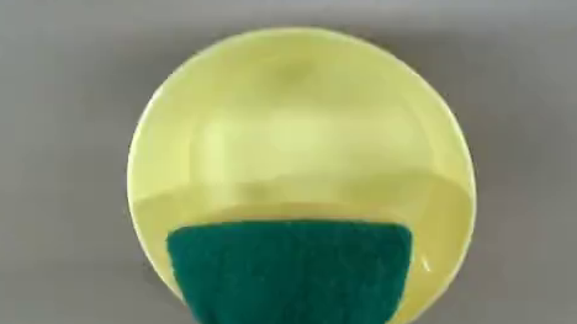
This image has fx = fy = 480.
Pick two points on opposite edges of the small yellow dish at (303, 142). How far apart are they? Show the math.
Physical span ≈ 11.5 cm
Edges: (131, 144), (475, 199)
Apparent span = sqrt((475 - 131)^2 + (199 - 144)^2) = 348 px
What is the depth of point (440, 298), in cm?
22.6
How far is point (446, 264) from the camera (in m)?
0.170
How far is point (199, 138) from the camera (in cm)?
18.8
